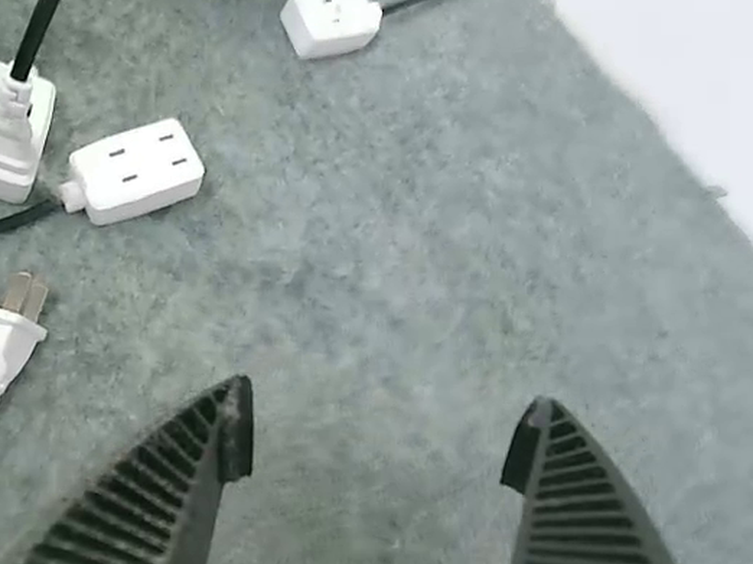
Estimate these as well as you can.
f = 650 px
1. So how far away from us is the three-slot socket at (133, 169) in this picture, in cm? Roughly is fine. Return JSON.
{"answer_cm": 26}
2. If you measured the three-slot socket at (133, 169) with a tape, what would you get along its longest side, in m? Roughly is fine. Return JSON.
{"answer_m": 0.05}
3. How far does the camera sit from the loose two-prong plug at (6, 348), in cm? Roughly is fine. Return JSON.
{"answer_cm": 22}
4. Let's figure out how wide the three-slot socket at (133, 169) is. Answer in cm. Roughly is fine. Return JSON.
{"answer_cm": 3}
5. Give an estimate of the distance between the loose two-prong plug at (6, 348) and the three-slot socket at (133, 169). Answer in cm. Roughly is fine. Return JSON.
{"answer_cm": 8}
